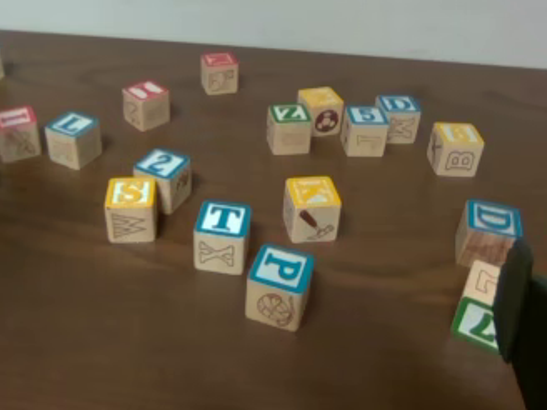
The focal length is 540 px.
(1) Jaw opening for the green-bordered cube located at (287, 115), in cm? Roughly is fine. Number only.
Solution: 3
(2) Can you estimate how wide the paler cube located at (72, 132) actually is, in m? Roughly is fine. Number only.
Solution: 0.04
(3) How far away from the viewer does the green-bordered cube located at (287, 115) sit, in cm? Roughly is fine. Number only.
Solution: 42
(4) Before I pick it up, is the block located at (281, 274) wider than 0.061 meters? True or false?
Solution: false
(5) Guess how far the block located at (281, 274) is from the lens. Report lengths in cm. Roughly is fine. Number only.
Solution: 28
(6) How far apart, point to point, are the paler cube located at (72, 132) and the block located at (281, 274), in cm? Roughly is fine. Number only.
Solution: 20
